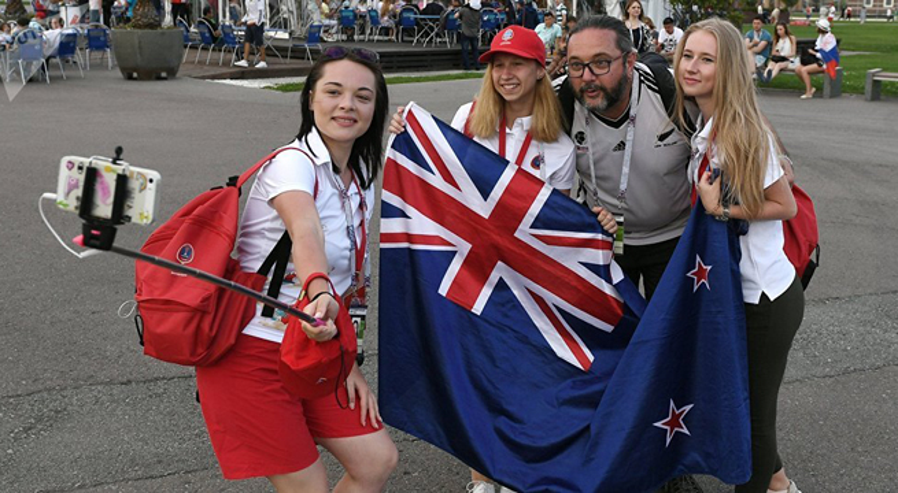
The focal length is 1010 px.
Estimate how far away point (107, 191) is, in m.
2.23
